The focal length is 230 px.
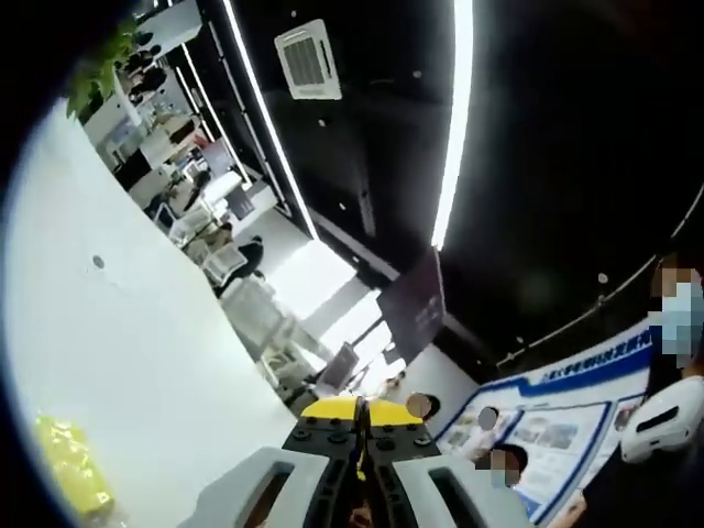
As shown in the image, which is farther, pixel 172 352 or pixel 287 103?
pixel 287 103

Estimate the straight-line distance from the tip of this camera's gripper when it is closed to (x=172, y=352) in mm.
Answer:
490

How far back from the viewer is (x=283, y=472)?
2.04 inches

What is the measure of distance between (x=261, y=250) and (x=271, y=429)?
10.695ft

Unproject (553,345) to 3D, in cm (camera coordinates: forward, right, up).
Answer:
(207.5, 231.7, -69.7)

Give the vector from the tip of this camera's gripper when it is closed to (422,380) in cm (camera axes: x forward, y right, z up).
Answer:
(416.8, 117.7, -176.6)

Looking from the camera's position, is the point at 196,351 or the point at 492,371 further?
the point at 492,371

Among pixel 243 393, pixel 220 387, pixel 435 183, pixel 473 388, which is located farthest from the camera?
pixel 473 388

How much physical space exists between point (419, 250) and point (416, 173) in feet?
4.176

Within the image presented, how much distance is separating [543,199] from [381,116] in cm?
169.5

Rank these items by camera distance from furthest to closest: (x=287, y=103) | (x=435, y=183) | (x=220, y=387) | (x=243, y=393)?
(x=287, y=103)
(x=435, y=183)
(x=243, y=393)
(x=220, y=387)

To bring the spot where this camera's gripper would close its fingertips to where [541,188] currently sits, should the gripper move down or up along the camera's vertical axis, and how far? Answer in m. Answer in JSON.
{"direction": "up", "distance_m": 0.840}

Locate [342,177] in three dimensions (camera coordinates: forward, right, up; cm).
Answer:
(317.2, -31.5, 164.7)

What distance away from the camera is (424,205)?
2525 millimetres

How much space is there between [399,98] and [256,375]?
2.274 meters

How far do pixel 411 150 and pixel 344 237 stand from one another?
2748mm

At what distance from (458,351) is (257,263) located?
389.2 centimetres

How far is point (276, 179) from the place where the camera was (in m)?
5.106

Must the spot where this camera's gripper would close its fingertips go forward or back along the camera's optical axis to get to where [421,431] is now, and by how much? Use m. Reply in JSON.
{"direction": "back", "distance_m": 0.053}

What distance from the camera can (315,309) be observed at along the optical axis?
509.5 cm

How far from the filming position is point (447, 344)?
4.345 meters

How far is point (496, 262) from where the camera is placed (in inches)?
89.58

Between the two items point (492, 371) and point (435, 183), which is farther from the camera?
point (492, 371)

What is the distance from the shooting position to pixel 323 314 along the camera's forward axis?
5065mm

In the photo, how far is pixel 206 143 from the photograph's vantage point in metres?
4.550

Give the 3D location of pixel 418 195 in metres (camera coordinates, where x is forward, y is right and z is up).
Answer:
(2.473, 0.627, 1.072)

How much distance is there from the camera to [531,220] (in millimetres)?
1589
